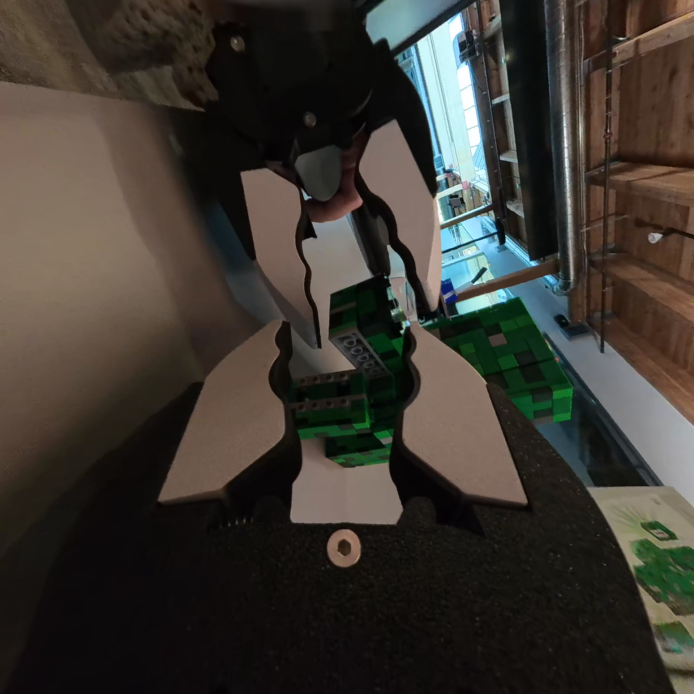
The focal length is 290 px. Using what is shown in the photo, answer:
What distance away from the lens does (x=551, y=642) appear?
0.040 meters

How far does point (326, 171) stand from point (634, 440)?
4997mm

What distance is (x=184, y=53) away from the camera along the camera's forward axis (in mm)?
145

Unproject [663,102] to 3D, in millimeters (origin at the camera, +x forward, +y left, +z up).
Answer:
(3024, -3283, 2544)

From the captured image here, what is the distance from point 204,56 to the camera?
0.163 m

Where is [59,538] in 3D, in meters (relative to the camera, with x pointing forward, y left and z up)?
(0.073, 0.072, -0.048)

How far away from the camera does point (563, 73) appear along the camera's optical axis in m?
3.293

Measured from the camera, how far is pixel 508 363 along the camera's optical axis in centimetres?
14.8

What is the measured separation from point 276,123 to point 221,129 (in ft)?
0.085

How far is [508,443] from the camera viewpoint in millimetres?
72

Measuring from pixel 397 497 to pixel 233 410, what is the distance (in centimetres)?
29.2

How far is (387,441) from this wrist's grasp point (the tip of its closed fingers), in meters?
0.073

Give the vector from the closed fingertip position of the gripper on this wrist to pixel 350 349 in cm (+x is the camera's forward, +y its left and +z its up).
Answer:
(1.0, -0.2, -1.1)

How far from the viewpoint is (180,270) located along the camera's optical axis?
13.0 cm

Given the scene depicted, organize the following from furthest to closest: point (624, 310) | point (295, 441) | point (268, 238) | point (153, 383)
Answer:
point (624, 310), point (268, 238), point (153, 383), point (295, 441)

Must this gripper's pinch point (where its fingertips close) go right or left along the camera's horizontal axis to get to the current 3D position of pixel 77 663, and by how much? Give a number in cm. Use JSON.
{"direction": "left", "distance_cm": 3.6}

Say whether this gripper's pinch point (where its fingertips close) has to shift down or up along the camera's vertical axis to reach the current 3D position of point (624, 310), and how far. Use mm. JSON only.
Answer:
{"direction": "up", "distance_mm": 578}

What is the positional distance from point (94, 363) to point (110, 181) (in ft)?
0.236

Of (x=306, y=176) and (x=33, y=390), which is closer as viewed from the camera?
(x=33, y=390)

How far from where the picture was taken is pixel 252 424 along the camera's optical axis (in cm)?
7.7

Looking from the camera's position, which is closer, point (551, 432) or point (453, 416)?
point (453, 416)

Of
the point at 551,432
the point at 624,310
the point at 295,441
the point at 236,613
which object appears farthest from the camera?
the point at 624,310

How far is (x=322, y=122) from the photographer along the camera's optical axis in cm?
13.3

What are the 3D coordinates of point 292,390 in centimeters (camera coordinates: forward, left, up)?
(17.0, 3.2, -2.5)

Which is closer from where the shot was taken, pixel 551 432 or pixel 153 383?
pixel 153 383

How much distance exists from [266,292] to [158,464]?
0.456 feet

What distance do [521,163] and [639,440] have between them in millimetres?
4084
